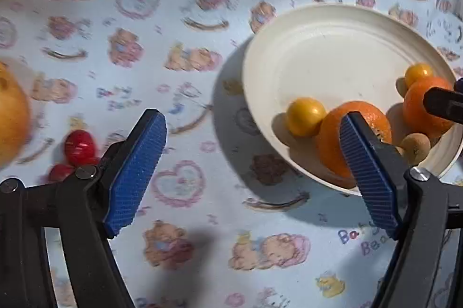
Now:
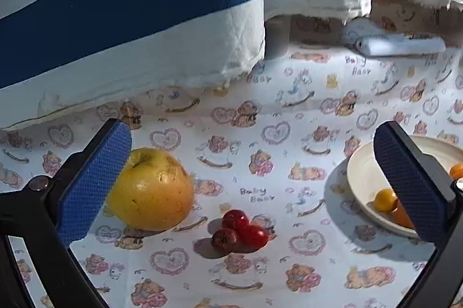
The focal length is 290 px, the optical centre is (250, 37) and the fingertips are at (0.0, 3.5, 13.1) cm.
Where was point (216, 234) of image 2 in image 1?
[53, 171]
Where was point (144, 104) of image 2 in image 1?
out of view
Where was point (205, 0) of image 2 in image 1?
out of view
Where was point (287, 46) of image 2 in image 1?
out of view
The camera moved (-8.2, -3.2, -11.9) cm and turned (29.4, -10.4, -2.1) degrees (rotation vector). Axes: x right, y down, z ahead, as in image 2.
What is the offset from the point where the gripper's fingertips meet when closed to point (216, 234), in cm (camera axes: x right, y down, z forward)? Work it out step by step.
Match in image 1: (53, 171)
Lens distortion: too large to triangulate
Estimated depth ≈ 21.8 cm
Right of the camera ≈ -3.0 cm
Down from the camera ≈ 17.9 cm
Offset = (right, down, depth) - fingertips = (-3.0, 17.9, 21.8) - (0.0, 3.5, 13.1) = (-3.0, 14.4, 8.7) cm
Between the fingers? no
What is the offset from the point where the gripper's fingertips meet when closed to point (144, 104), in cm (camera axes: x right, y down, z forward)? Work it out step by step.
Match in image 1: out of view, so can't triangulate
Estimated depth ≈ 29.2 cm
Right of the camera ≈ -11.4 cm
Down from the camera ≈ 7.2 cm
Offset = (right, down, depth) - fingertips = (-11.4, 7.2, 29.2) - (0.0, 3.5, 13.1) = (-11.4, 3.7, 16.1) cm
Between the fingers? no
